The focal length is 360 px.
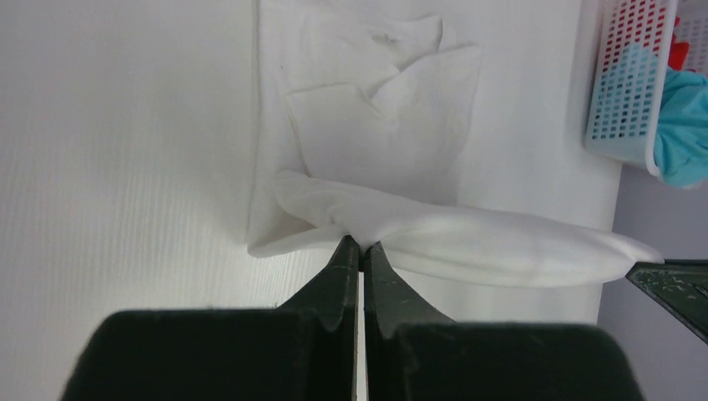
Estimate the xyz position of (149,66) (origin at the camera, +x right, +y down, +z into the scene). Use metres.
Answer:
(-0.152, -0.097, 0.257)

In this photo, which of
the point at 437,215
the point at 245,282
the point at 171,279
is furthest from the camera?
the point at 245,282

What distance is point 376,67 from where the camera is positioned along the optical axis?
1.178 feet

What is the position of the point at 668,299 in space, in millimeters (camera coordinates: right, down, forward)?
(214, 69, 248)

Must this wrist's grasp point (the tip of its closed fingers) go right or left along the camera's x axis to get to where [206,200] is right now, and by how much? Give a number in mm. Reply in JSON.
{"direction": "left", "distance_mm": 122}

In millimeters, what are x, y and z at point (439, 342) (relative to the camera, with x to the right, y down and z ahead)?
(7, 13, 32)

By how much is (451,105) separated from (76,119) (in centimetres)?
35.0

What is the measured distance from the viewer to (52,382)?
24.7cm

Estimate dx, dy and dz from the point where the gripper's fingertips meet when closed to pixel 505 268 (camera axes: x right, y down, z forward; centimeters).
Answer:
(7.4, 1.5, 3.4)

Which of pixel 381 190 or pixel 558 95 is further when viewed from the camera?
pixel 558 95

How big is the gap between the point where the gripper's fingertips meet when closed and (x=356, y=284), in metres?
0.052

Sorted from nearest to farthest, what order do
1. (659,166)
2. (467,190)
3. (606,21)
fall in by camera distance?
(467,190) < (659,166) < (606,21)

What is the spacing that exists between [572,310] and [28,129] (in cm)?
74.3

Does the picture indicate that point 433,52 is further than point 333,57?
Yes

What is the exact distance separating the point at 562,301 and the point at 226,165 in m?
0.580

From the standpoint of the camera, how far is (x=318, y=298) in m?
0.085

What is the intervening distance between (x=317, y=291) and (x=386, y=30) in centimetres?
33.5

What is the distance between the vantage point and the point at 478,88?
1.440ft

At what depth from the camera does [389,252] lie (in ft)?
0.528

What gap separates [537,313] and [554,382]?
2.017 ft

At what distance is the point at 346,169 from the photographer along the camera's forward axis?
0.351 meters

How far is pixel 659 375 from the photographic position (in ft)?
2.154

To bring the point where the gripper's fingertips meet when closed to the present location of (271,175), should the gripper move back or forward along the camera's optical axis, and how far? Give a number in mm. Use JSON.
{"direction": "forward", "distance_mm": 162}

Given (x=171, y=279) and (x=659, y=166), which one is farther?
(x=659, y=166)

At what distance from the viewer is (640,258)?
251 mm

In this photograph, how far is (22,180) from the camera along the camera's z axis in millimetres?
228

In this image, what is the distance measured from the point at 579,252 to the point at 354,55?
0.253 metres
